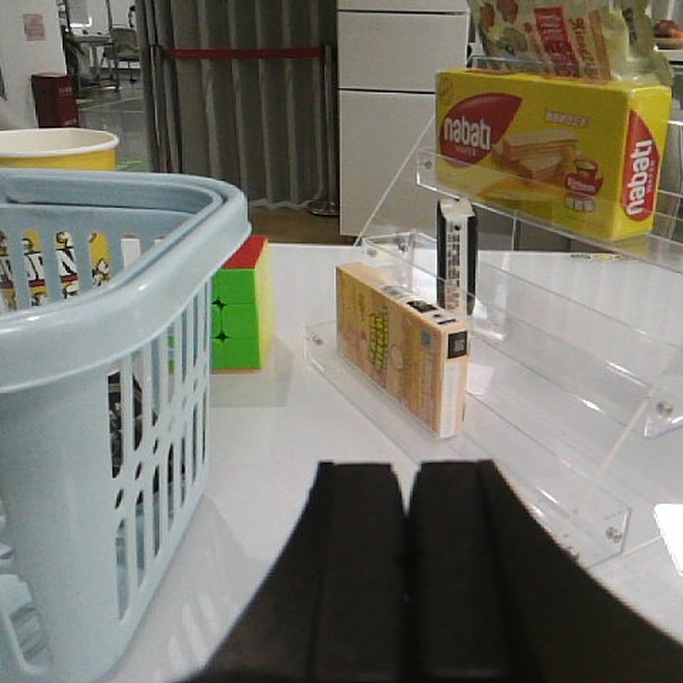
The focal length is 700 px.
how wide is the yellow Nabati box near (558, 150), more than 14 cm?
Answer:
No
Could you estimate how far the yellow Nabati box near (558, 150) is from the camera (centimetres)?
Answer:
45.7 cm
